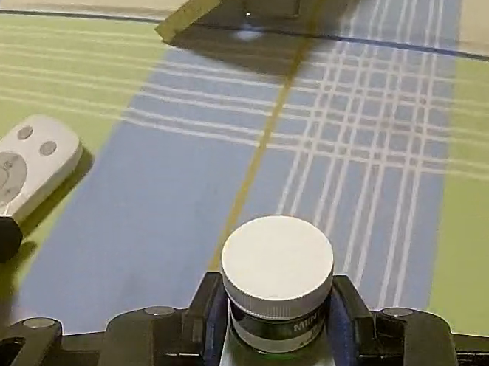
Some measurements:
Input: To widen the gap between the jar and the remote by moving only the jar, should it be shoved right or left in the image?
Output: right
Input: If the gripper drifted off the jar and ended up over the remote, which way did it drift, left or right?
Output: left
Input: If you slide a sheet of paper down over the printed photo from its top edge, which of the remote or the jar gets hidden first?
Output: the remote
Input: Using a depth slice that isolates whichever of the remote and the jar is nearer, would the slice contain the jar?
Output: yes
Input: Moving straight at a fixed speed, which of the remote or the jar would take the camera fewer seconds to touch?
Output: the jar
